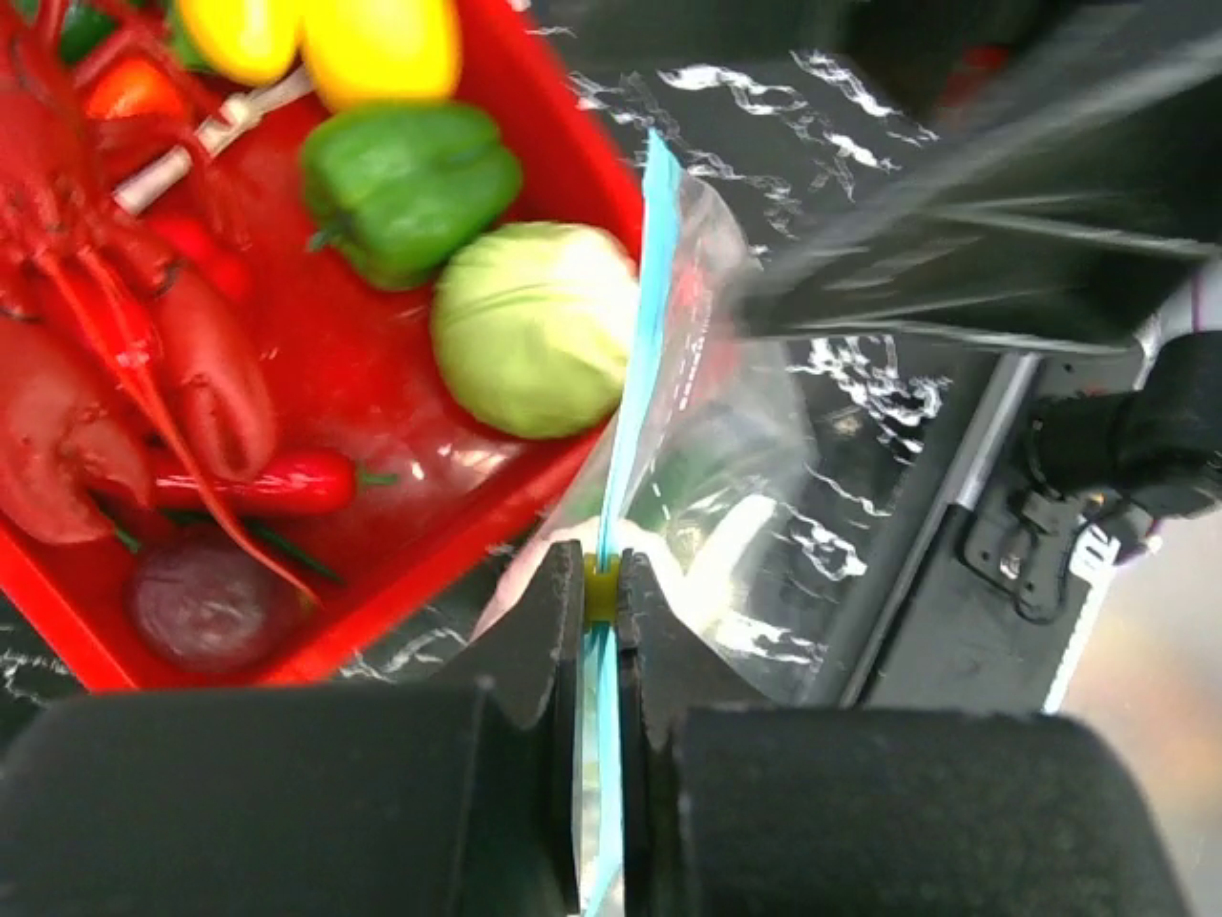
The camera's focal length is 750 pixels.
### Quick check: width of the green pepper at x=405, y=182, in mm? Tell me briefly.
The width across the green pepper at x=405, y=182 works out to 94 mm.

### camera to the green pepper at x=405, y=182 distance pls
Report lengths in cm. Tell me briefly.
Measured from the camera, the green pepper at x=405, y=182 is 30.8 cm away.

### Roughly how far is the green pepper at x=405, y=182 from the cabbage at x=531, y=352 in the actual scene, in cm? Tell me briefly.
The estimated distance from the cabbage at x=531, y=352 to the green pepper at x=405, y=182 is 8.9 cm.

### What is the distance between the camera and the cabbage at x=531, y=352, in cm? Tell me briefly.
The distance between the lens and the cabbage at x=531, y=352 is 30.5 cm.

